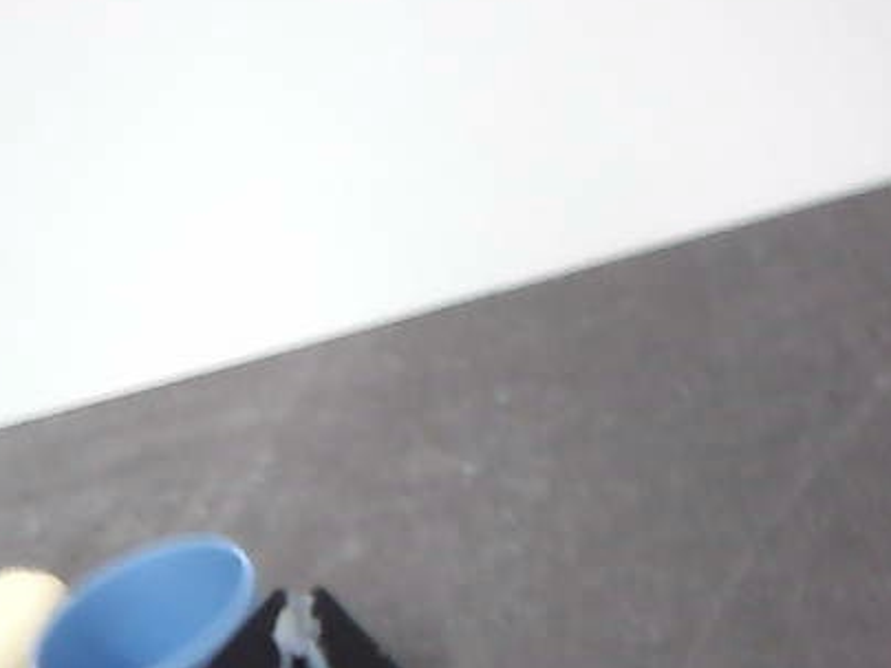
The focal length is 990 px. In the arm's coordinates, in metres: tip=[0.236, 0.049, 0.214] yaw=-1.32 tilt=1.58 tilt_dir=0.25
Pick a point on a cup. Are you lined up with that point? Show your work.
Cup: pixel (142, 636)
Going straight down, the gripper lands: below the image
Gap right in the image ≈ -0.098 m
Gap up in the image ≈ 0.211 m
Image right, in the arm's axes = (cos(yaw), sin(yaw)) = (cos(-1.32), sin(-1.32)) = (0.248, -0.969)
Image up, in the arm's axes = (-sin(yaw), cos(yaw)) = (0.969, 0.248)
Move = gap right × image right + gap up × image up = -0.098 × (0.248, -0.969) + 0.211 × (0.969, 0.248) = (0.180, 0.147) m
Target = tip + move = (0.236, 0.049) + (0.180, 0.147) = (0.416, 0.196) m
Distance to move = √(0.180² + 0.147²) = 0.232 m
Lined up (within 0.02 m)? 0.232 ≥ 0.02, so no
